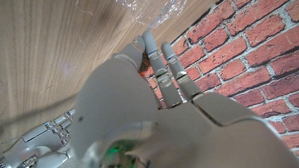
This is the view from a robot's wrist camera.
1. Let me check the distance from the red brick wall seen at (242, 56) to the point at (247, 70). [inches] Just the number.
2.2
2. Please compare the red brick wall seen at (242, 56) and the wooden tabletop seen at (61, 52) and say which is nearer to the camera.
wooden tabletop
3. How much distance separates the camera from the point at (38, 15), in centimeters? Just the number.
12.6
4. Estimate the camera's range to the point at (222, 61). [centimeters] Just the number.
44.8
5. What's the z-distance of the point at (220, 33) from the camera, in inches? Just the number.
16.8
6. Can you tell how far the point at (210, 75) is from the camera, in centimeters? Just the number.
48.0
